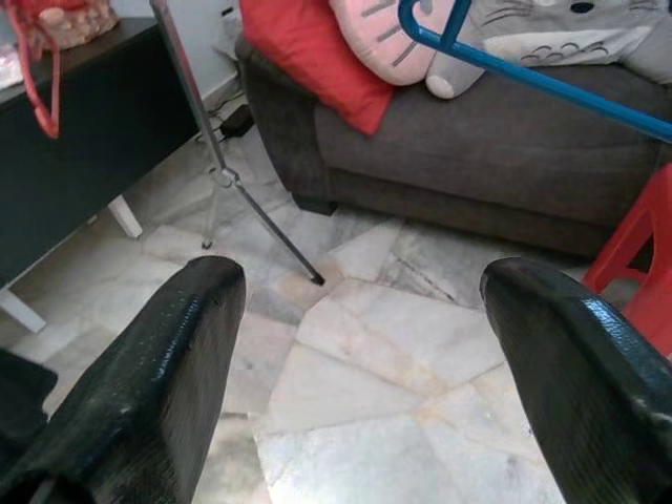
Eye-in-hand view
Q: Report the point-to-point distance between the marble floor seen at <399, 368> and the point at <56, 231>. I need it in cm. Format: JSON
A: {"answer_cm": 85.8}
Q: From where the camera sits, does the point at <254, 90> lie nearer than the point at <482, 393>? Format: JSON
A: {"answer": false}
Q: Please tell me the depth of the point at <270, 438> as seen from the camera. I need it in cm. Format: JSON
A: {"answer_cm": 85.1}
